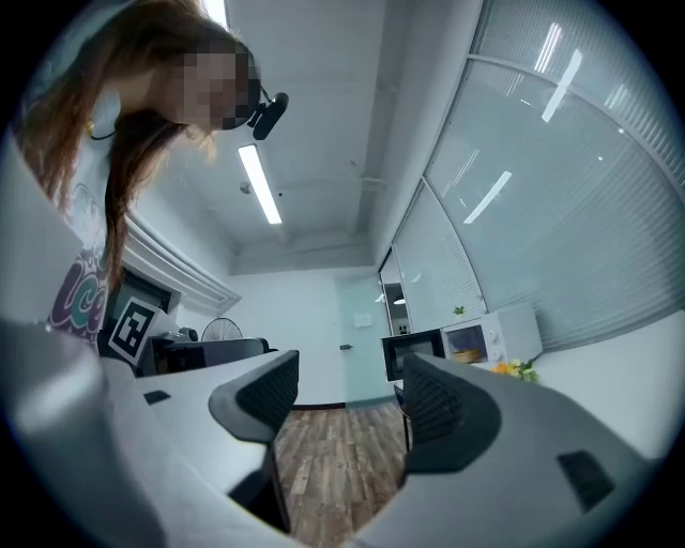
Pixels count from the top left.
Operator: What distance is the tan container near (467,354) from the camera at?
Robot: 60.2 cm.
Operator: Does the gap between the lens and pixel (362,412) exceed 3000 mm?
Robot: No.
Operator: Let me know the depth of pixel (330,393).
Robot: 222.1 cm.
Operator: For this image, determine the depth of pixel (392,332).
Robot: 261.3 cm.
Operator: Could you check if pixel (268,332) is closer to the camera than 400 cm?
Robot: Yes.
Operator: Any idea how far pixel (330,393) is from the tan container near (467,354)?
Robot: 236.0 cm.
